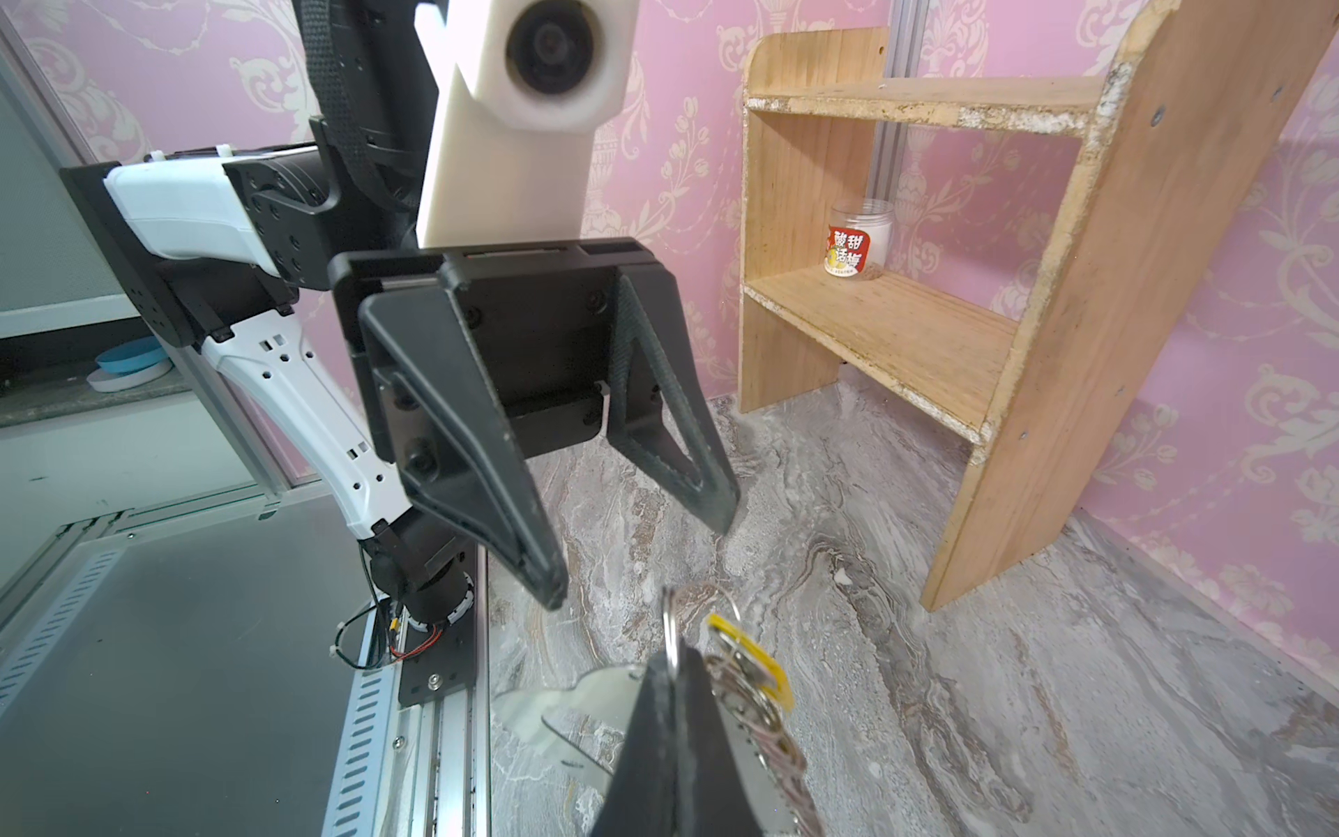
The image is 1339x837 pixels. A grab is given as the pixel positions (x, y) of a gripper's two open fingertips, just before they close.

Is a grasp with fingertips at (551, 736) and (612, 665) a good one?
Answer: No

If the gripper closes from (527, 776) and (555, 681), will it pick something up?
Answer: Yes

